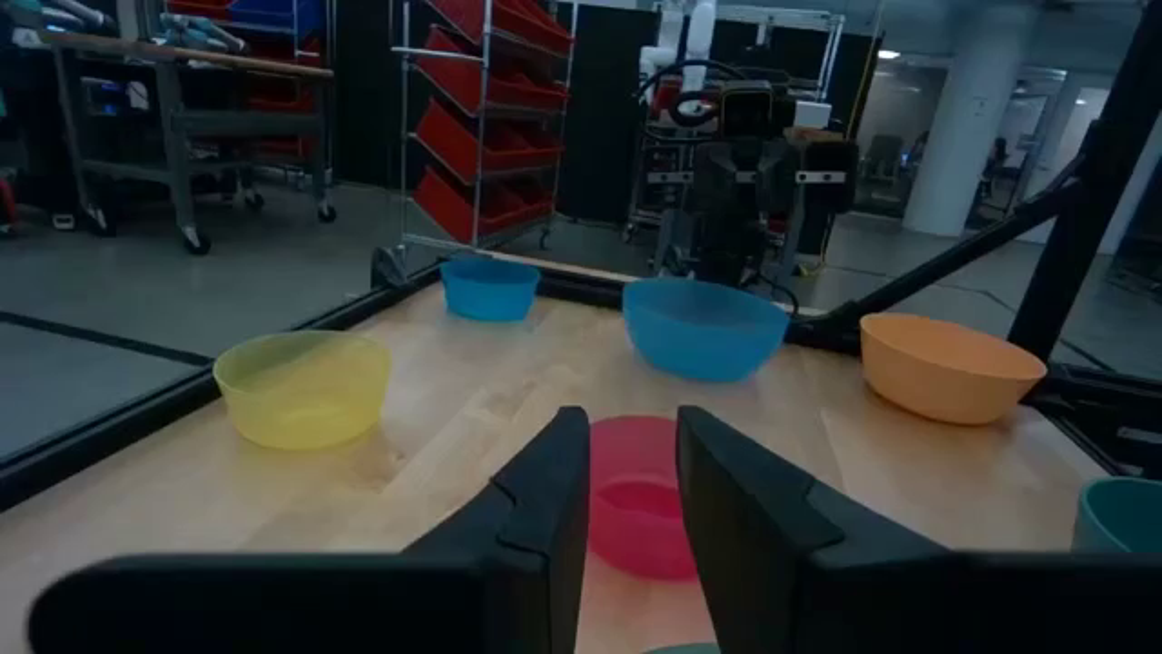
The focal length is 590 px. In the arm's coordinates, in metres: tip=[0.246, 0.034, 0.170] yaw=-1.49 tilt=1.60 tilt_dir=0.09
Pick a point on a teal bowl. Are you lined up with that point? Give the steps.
Teal bowl: at (1119, 505)
Going straight down, the gripper lands: below the image
Offset right in the image ~ 0.330 m
Offset up in the image ~ 0.205 m
Image right, in the arm's axes = (cos(yaw), sin(yaw)) = (cos(-1.49), sin(-1.49)) = (0.081, -0.997)
Image up, in the arm's axes = (-sin(yaw), cos(yaw)) = (0.997, 0.081)
Move = offset right * image right + offset up * image up = 0.330 * (0.081, -0.997) + 0.205 * (0.997, 0.081) = (0.231, -0.312) m
Goal = tip + move = (0.246, 0.034) + (0.231, -0.312) = (0.477, -0.278) m
Length of the move = sqrt(0.231**2 + (-0.312)**2) = 0.388 m
Lined up (within 0.02 m)? 0.388 >= 0.02, so no
